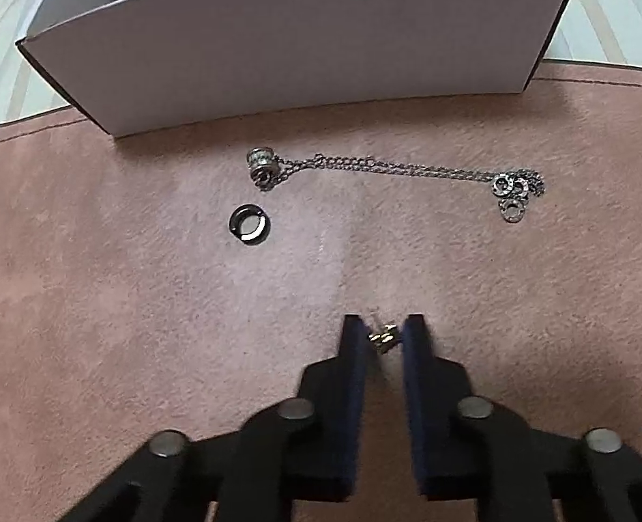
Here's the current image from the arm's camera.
camera proximity the spot at pixel (331, 156) vs the spot at pixel (581, 457): the spot at pixel (581, 457)
est. distance the spot at pixel (62, 30) to the spot at pixel (331, 156): 105 mm
distance from camera to the spot at pixel (192, 310): 141 mm
